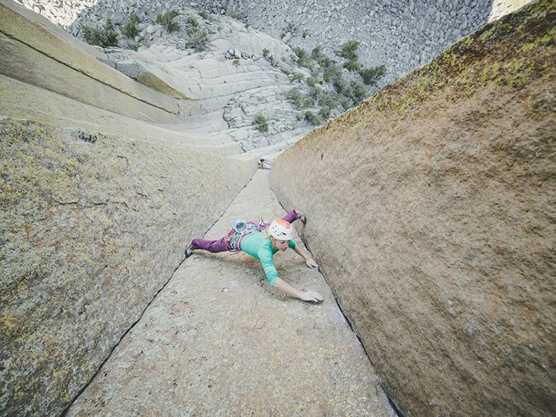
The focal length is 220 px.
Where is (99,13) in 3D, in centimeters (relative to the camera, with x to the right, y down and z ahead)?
(-2708, -2960, 3329)

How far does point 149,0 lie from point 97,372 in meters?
55.7

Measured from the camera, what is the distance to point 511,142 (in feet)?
3.57

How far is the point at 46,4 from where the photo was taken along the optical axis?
100 ft

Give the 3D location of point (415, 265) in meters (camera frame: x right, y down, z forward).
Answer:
(0.96, 0.40, 1.53)

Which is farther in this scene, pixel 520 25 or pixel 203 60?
pixel 203 60

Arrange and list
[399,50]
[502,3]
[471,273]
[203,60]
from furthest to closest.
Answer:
[399,50]
[203,60]
[502,3]
[471,273]

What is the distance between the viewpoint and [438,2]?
41663 millimetres

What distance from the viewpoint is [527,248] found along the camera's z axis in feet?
3.33

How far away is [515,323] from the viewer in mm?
1014

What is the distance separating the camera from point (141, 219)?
2.58 meters

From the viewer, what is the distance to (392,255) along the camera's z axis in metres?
1.73

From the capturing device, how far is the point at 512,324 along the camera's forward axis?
1.02 metres

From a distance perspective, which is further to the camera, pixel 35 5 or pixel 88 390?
pixel 35 5

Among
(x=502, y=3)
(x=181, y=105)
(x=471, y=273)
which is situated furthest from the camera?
(x=181, y=105)

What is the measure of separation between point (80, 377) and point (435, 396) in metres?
2.42

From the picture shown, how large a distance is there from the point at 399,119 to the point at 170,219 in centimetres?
299

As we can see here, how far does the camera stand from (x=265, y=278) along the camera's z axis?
281 centimetres

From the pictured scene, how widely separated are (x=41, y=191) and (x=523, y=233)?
10.4ft

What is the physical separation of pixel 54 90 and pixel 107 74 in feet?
11.4

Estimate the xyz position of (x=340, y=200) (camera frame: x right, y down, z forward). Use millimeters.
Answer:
(754, -97, 2652)

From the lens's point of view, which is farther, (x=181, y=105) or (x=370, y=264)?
(x=181, y=105)

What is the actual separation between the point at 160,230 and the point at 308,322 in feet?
6.94
